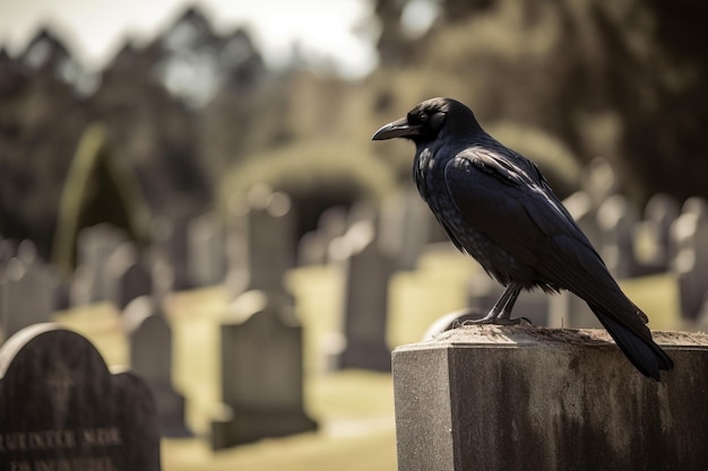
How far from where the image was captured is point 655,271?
685 inches

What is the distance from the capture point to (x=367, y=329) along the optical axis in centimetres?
1489

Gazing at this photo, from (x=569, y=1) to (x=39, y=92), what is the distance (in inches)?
1071

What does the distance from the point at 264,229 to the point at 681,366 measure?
12803 millimetres

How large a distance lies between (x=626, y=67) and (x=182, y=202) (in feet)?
86.2

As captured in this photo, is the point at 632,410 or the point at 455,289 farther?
the point at 455,289

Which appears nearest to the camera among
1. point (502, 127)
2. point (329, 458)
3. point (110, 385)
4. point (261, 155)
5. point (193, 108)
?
point (110, 385)

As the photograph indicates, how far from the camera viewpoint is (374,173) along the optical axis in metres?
29.0

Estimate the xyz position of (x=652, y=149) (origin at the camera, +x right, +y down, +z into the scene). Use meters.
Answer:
(8.14, -2.35, 29.95)

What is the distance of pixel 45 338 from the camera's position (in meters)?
5.88

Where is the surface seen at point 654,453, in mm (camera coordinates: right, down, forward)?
(1266, 920, 4625)

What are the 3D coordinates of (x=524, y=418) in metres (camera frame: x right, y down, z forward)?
(0.68, 0.74, 4.41)

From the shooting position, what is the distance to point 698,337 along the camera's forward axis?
494 cm

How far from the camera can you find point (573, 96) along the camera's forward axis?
1225 inches

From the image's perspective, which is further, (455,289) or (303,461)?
(455,289)

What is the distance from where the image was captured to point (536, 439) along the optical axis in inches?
174

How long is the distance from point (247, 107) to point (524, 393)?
169 feet

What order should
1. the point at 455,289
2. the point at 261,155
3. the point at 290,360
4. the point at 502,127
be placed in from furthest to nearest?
1. the point at 261,155
2. the point at 502,127
3. the point at 455,289
4. the point at 290,360

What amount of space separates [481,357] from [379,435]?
5.63 metres

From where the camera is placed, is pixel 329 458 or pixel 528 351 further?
pixel 329 458

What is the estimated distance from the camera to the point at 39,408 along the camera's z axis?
19.3 feet

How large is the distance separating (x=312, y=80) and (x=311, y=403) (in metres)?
36.8

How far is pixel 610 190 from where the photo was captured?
71.4ft
